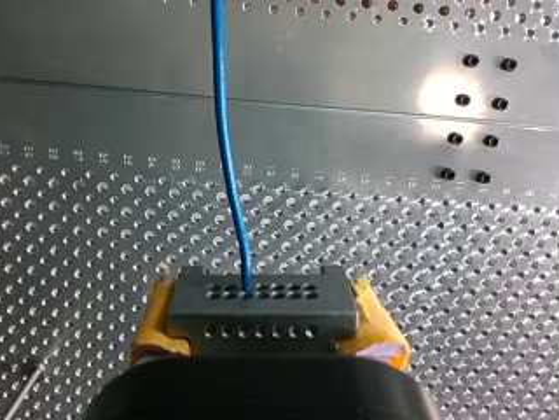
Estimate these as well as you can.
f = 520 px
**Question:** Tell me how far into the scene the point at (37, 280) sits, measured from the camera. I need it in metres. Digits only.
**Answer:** 0.456

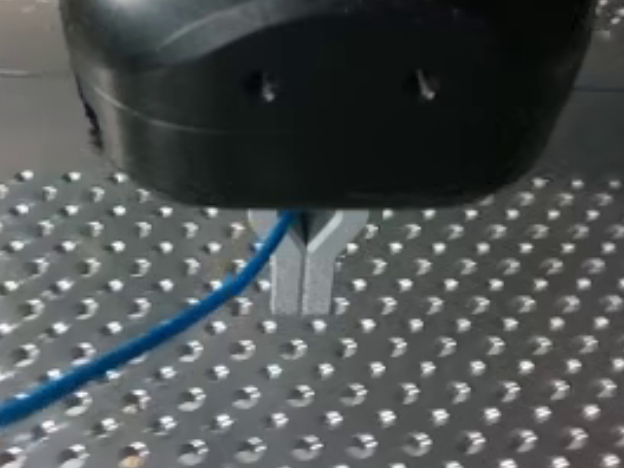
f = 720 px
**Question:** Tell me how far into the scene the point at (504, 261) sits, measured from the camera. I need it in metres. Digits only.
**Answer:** 0.323

